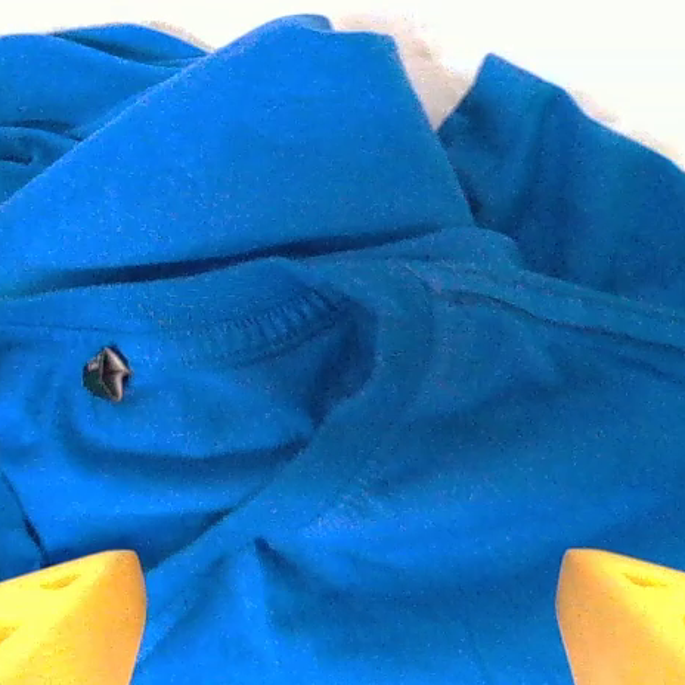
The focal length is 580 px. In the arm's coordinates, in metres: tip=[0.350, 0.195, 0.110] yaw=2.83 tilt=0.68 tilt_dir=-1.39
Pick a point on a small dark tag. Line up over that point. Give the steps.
Small dark tag: pixel (105, 372)
Spot straight below the gripper: (432, 527)
Gap right in the picture ≈ -0.097 m
Gap up in the picture ≈ 0.042 m
Picture right, in the arm's axes = (cos(yaw), sin(yaw)) = (cos(2.83), sin(2.83)) = (-0.952, 0.307)
Picture up, in the arm's axes = (-sin(yaw), cos(yaw)) = (-0.307, -0.952)
Move = gap right * picture right + gap up * picture up = -0.097 * (-0.952, 0.307) + 0.042 * (-0.307, -0.952) = (0.079, -0.070) m
New position = tip + move = (0.350, 0.195) + (0.079, -0.070) = (0.429, 0.125) m
Distance to move = sqrt(0.079^2 + (-0.070)^2) = 0.106 m
Lined up to begin with (within 0.02 m)? 0.106 >= 0.02, so no
